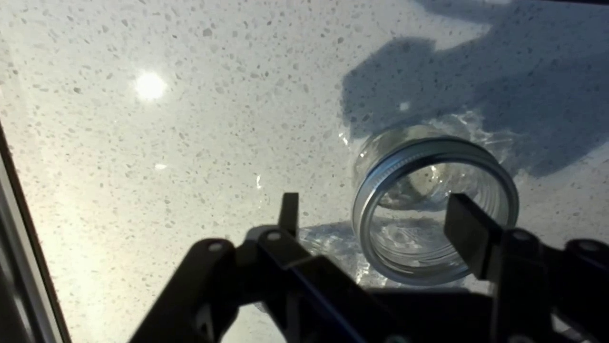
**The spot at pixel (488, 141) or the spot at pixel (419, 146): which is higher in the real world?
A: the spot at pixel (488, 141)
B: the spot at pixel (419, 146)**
B

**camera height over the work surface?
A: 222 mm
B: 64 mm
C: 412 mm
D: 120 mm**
A

